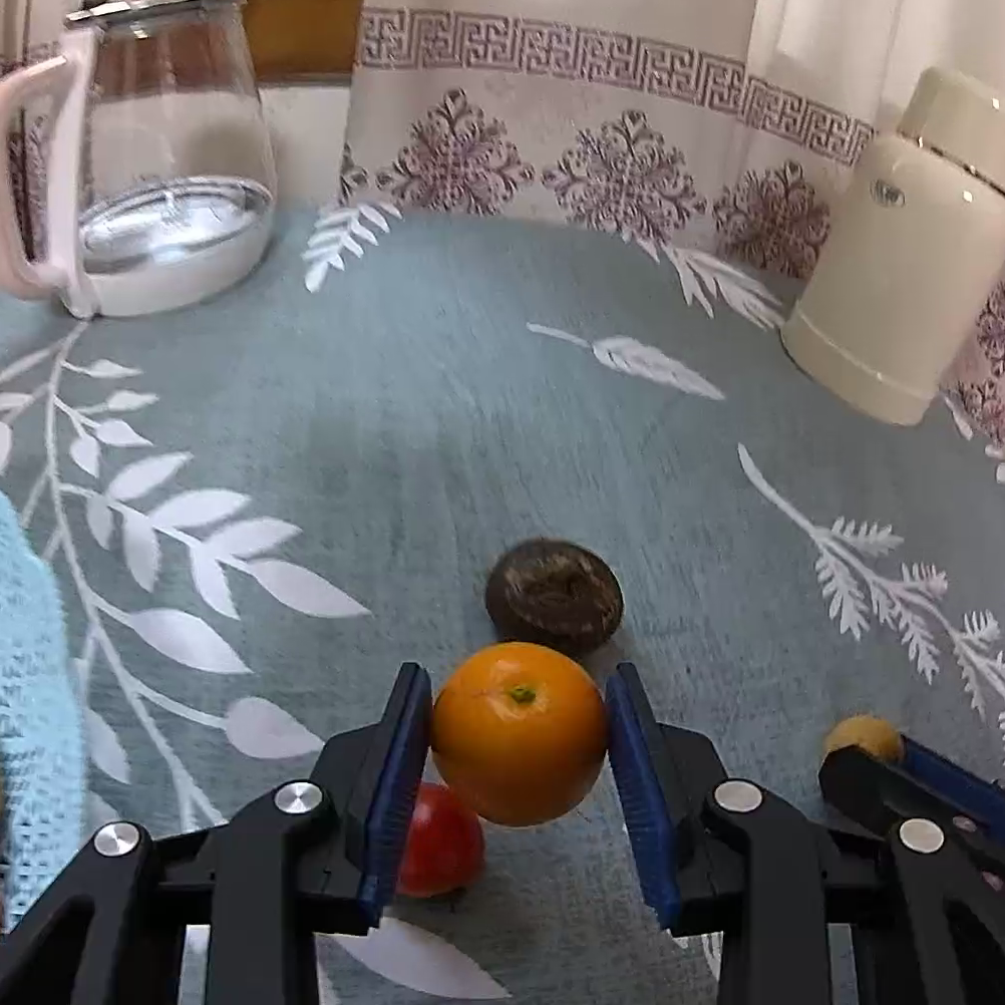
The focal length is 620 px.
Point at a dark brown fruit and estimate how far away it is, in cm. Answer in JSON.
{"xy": [550, 592], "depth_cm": 18.5}
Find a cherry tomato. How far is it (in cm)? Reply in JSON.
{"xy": [444, 855], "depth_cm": 12.7}
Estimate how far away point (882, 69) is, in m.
0.387
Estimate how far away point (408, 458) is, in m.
0.241
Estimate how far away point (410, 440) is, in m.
0.248
